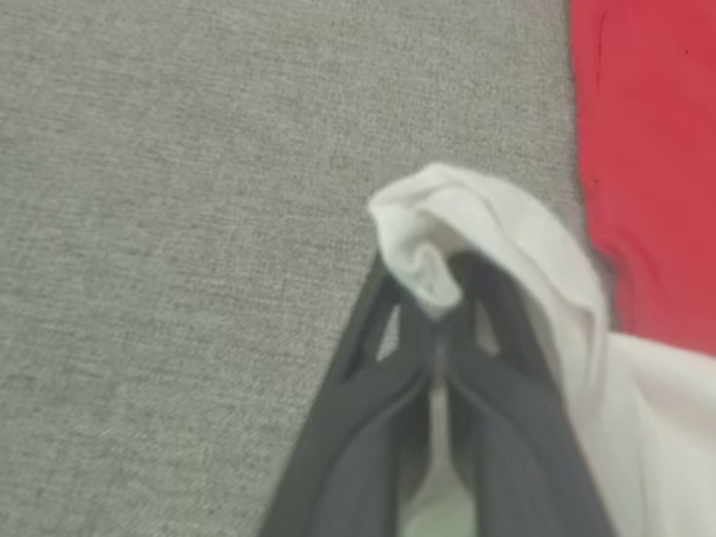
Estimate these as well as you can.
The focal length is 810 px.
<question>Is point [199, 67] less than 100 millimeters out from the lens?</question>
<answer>no</answer>
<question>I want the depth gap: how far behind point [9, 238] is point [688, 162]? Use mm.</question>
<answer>roughly 41 millimeters</answer>
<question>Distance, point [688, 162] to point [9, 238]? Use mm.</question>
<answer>roughly 177 millimeters</answer>
